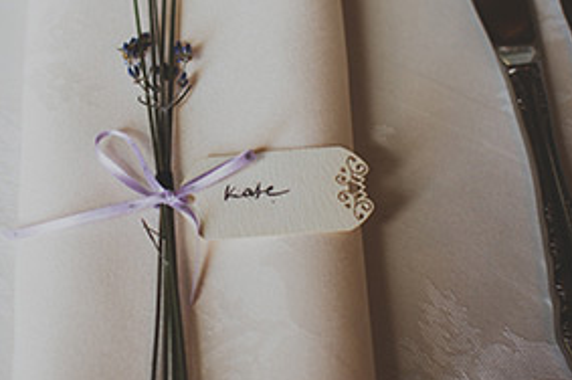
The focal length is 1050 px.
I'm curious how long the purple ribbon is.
7.4 centimetres
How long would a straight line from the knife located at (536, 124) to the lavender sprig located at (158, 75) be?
11.8 centimetres
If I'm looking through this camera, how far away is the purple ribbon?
29.9 centimetres
